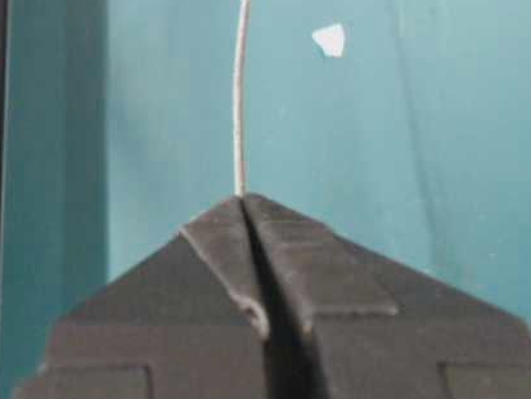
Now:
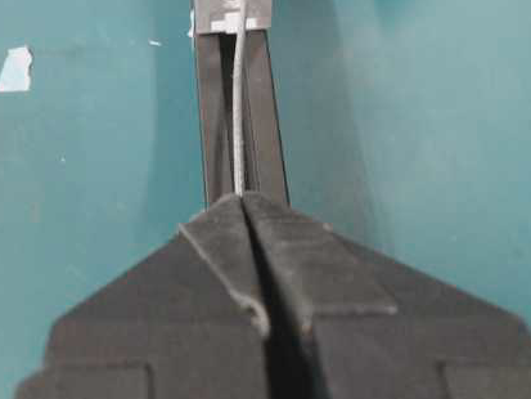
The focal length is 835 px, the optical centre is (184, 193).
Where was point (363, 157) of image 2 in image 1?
[107, 170]
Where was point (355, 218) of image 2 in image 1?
[90, 233]
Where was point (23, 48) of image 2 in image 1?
out of view
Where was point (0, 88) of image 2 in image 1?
out of view
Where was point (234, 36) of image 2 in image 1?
out of view
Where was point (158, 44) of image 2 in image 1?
out of view
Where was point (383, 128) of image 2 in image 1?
[131, 138]
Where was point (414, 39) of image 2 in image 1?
[178, 37]
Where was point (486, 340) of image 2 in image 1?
on the gripper
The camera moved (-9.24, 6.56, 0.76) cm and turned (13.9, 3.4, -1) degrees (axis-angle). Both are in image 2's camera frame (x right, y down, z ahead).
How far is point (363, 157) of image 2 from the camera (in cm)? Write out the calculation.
Match in image 1: (107, 170)
Lens distortion: small
Corrected for the turn = (107, 170) rotated by (-13.9, -3.4, 1) degrees = (53, 374)
Shift in x = 53 - 363 = -310 px
Pixels from centre = 53 - 184 = -131 px
Depth = (focal length × move right - pixels from centre × move ahead) / shift = (835 × (-9.24) - (-131) × 0.76) / (-310) = (-7715.4 - (-99.56)) / (-310) = -7615.84 / (-310) = 24.6 cm
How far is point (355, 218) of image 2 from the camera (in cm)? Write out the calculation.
Match in image 1: (90, 233)
Lens distortion: small
Corrected for the turn = (90, 233) rotated by (-13.9, -3.4, 1) degrees = (32, 442)
Shift in x = 32 - 355 = -323 px
Pixels from centre = 32 - 184 = -152 px
Depth = (focal length × move right - pixels from centre × move ahead) / shift = (835 × (-9.24) - (-152) × 0.76) / (-323) = (-7715.4 - (-115.52)) / (-323) = -7599.88 / (-323) = 23.5 cm
